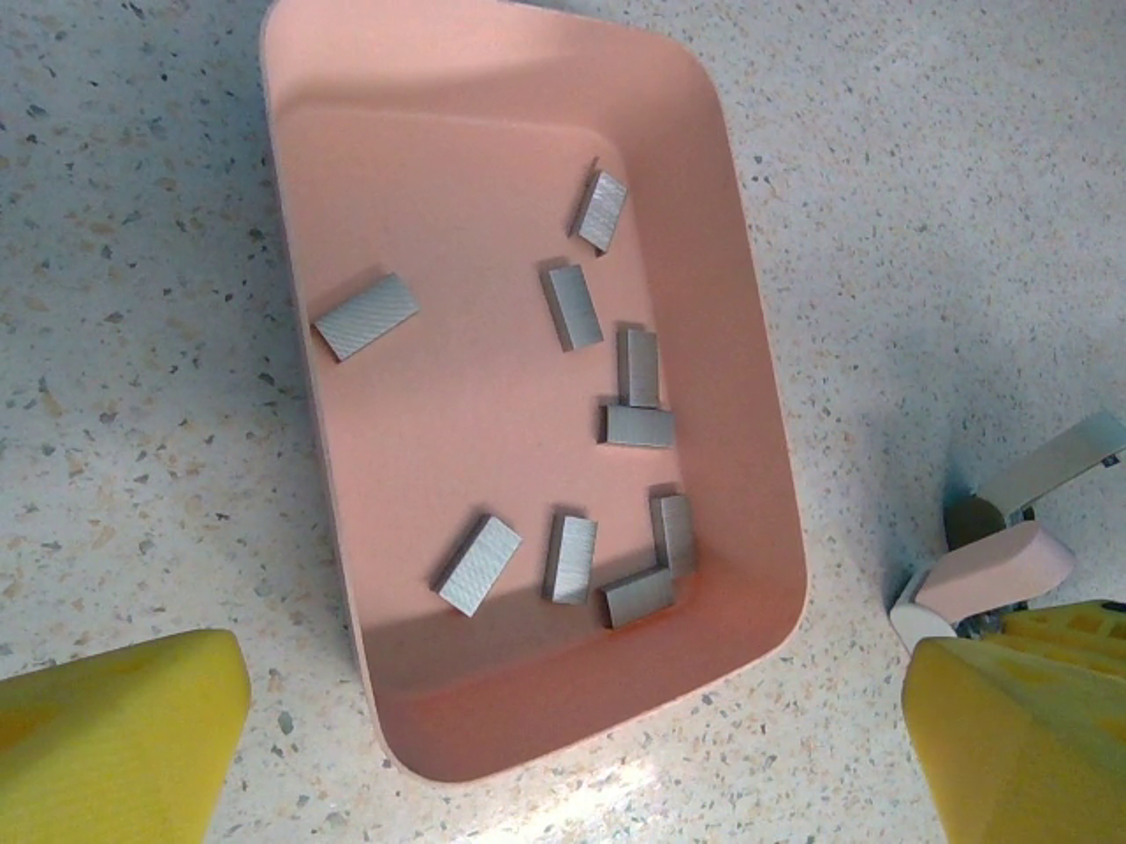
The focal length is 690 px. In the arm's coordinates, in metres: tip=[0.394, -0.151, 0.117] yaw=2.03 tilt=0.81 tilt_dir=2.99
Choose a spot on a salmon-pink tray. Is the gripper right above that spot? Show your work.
Salmon-pink tray: pixel (739, 247)
Spot straight below the gripper: (373, 604)
Error right in the picture ≈ 0.092 m
Error up in the picture ≈ 0.103 m
Picture right, in the arm's axes = (cos(yaw), sin(yaw)) = (cos(2.03), sin(2.03)) = (-0.443, 0.896)
Picture up, in the arm's axes = (-sin(yaw), cos(yaw)) = (-0.896, -0.443)
Move = error right × picture right + error up × picture up = 0.092 × (-0.443, 0.896) + 0.103 × (-0.896, -0.443) = (-0.133, 0.037) m
New position = tip + move = (0.394, -0.151) + (-0.133, 0.037) = (0.261, -0.114) m
Length of the move = √((-0.133)² + 0.037²) = 0.138 m
Lined up (within 0.02 m)? 0.138 ≥ 0.02, so no
